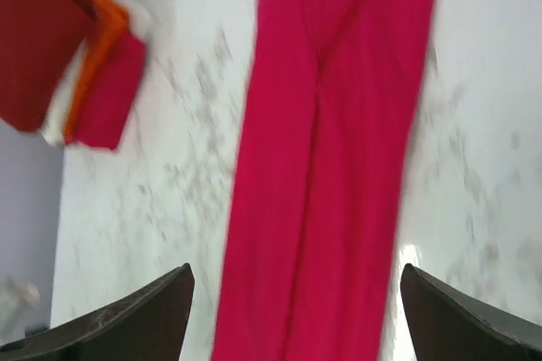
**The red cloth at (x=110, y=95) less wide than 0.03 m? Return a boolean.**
False

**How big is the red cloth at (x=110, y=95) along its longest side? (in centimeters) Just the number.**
17.6

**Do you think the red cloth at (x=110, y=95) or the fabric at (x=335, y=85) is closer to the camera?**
fabric

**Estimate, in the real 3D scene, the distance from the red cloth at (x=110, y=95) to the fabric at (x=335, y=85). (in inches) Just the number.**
15.2

